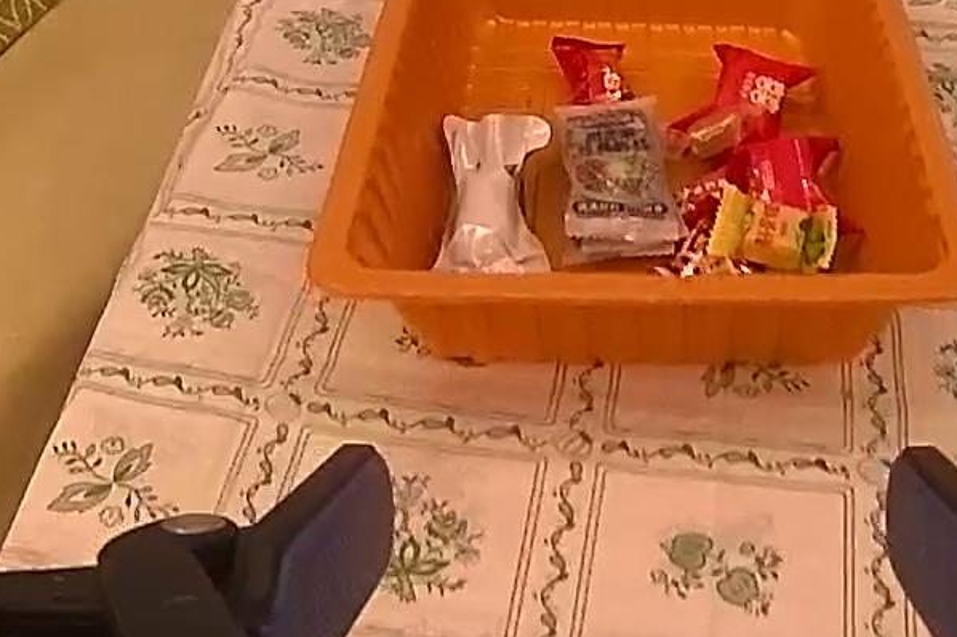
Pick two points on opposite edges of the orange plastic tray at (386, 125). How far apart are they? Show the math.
Actual span ~ 21.7 cm
Edges: (348, 120), (943, 128)
Span in pixels = sqrt((943 - 348)**2 + (128 - 120)**2) = 595 px
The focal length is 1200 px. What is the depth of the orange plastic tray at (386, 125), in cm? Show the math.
Depth = focal length * actual span / span in pixels = 1200 * 21.7 / 595 = 43.8 cm
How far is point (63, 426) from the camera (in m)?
0.386
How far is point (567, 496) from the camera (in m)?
0.381
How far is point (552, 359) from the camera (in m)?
0.420
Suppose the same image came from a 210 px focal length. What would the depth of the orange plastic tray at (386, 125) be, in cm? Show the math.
Depth = focal length * actual span / span in pixels = 210 * 21.7 / 595 = 7.7 cm
